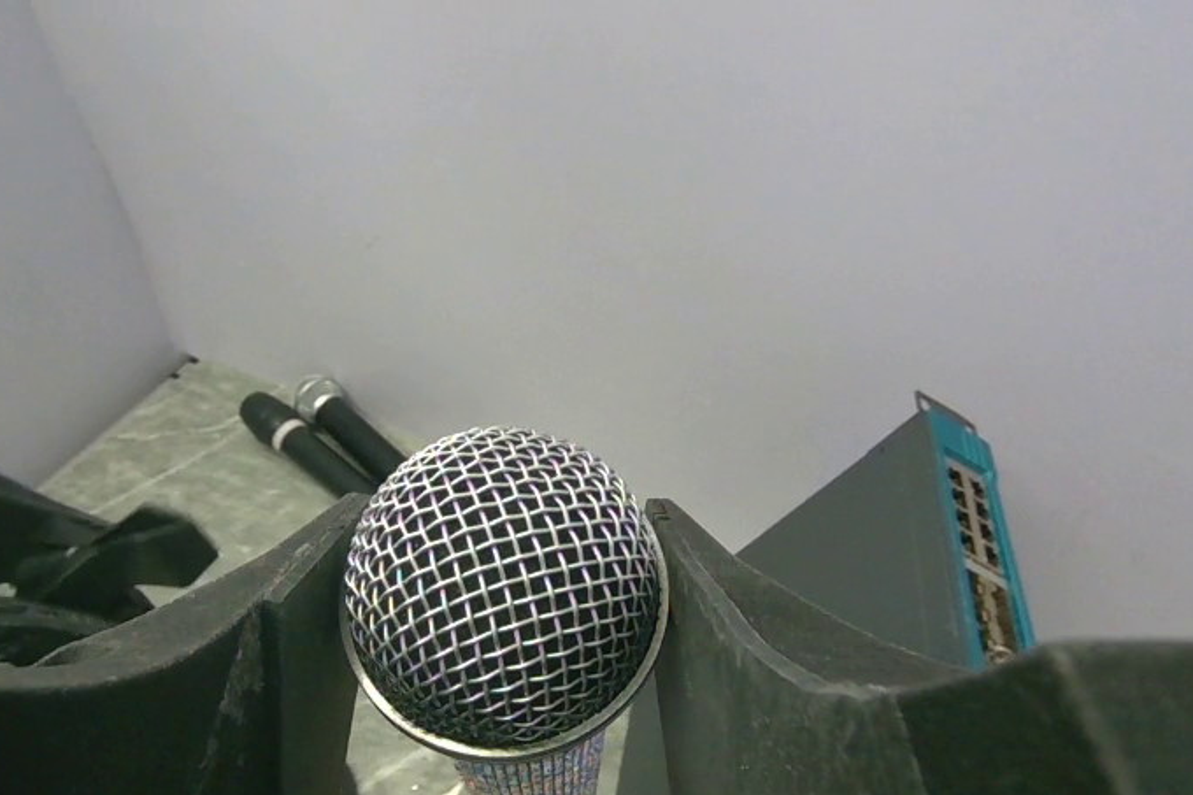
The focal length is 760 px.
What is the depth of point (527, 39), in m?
0.467
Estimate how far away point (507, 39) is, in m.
0.473
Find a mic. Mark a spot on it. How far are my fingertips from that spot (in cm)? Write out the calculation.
Where the fingertips would meet: pixel (508, 513), depth ≈ 14.9 cm
Mic: pixel (506, 578), depth ≈ 10.2 cm
Ahead = object depth − fingertip depth = 10.2 − 14.9 = -4.7 cm
Right of the fingertips ≈ 0.1 cm
Down from the fingertips ≈ 0.3 cm
Distance = √(ahead² + right² + down²) = √((-4.7)² + 0.1² + 0.3²) = 4.7 cm
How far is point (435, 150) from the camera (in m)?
0.552
